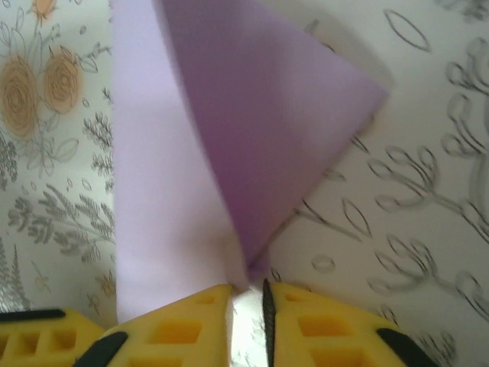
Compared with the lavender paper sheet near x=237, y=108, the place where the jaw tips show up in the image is lower.
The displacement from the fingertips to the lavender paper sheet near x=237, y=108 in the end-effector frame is 4 mm to the left, 54 mm up and 23 mm forward.
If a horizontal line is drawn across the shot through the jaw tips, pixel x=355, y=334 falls below it.
